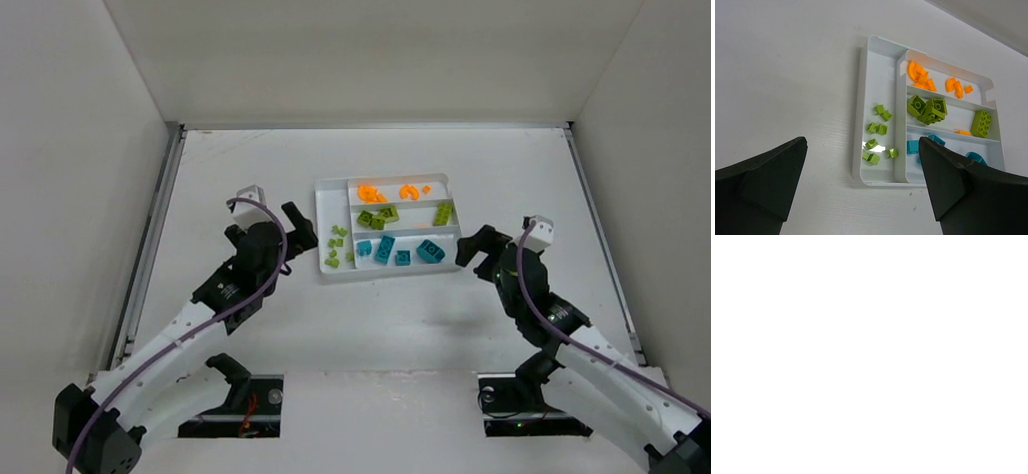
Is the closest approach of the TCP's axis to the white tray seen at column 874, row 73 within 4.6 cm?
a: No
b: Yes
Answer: a
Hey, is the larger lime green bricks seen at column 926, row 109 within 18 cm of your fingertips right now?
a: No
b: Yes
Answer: a
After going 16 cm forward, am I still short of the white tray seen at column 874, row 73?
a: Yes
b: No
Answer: a
